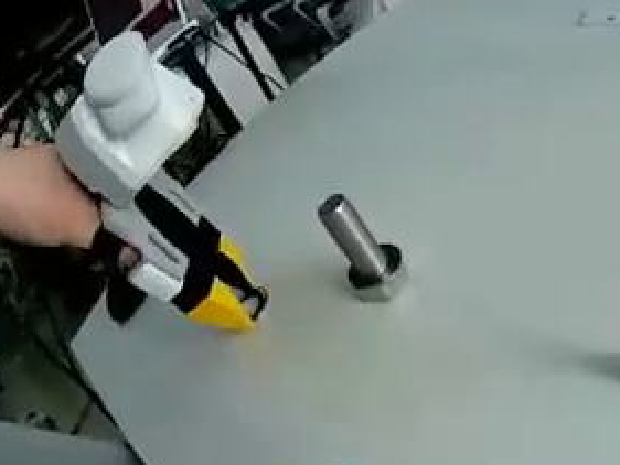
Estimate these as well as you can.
1. distance camera pixel (528, 69)
A. 2342 mm
B. 395 mm
C. 714 mm
D. 1293 mm
B. 395 mm
2. What's the camera-distance offset of pixel (462, 142) beyond pixel (82, 225)?
A. 102 mm
B. 14 mm
C. 53 mm
D. 27 mm
A. 102 mm
3. Give me the difference in range between pixel (164, 263) and pixel (583, 250), the first being farther.
A. 63 mm
B. 125 mm
A. 63 mm
4. How far does the camera sit from pixel (254, 256)?
A. 231 mm
B. 76 mm
C. 404 mm
D. 132 mm
C. 404 mm
